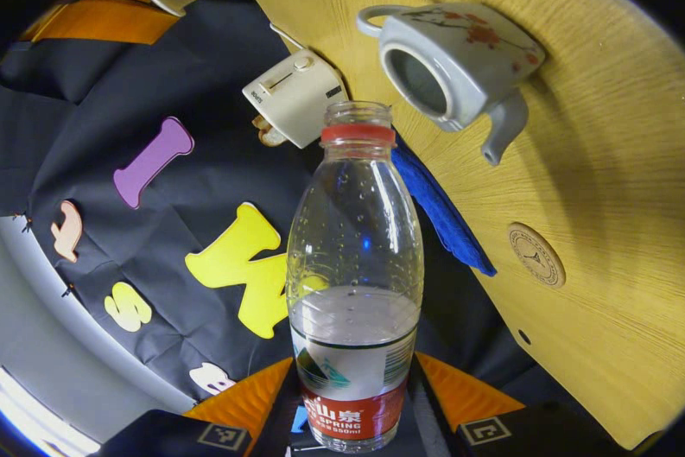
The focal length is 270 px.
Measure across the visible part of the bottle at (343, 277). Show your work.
Real size ≈ 5.2 cm
Opposite edges: (287, 277), (422, 277)
Apparent size = 422 - 287 = 135 px
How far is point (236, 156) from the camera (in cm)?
57.2
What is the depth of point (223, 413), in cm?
7.6
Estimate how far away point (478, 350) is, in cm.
68.1
